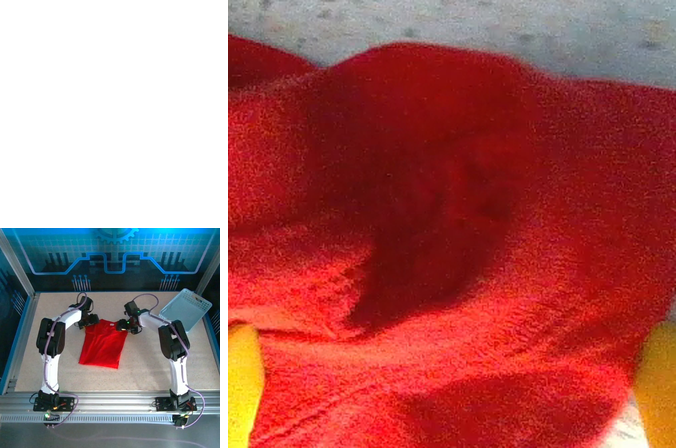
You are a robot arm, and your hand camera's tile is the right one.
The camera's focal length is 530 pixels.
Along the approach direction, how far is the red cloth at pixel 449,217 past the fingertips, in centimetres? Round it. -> The red cloth at pixel 449,217 is 1 cm ahead.
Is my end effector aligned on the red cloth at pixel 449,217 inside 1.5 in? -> Yes.
